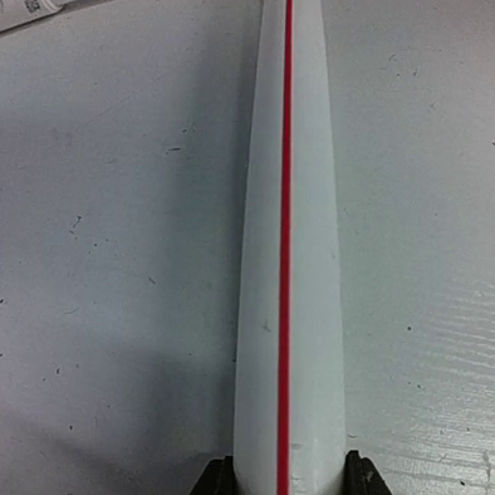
| vertical error from the gripper's centerline to the white pipe at (287, 278), wrist view (m) | 0.03 up |
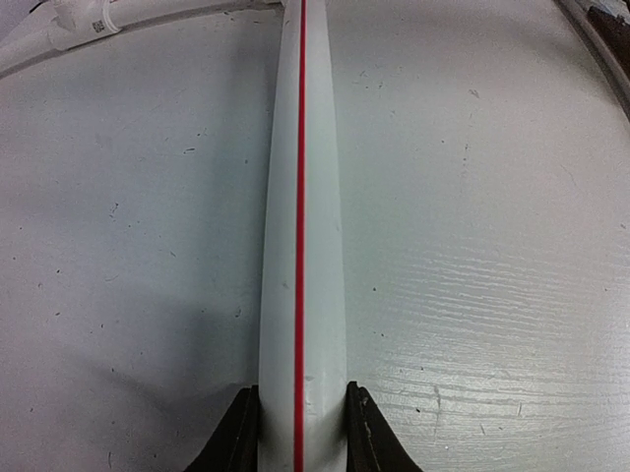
| vertical error from the gripper's centerline to the red-striped white base pipe at (300, 196), wrist view (m) | 0.05 up |
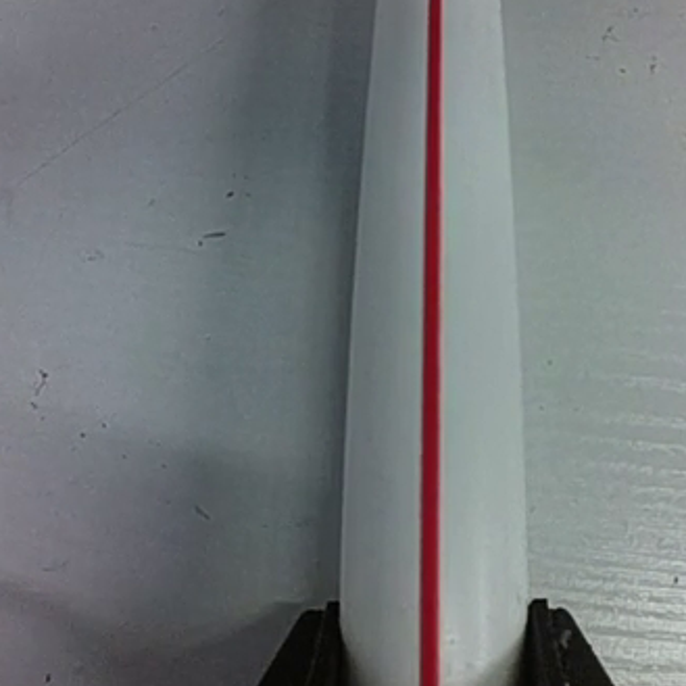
| vertical error from the gripper's centerline to the striped pipe at (428, 309), wrist view (m) | 0.04 up |
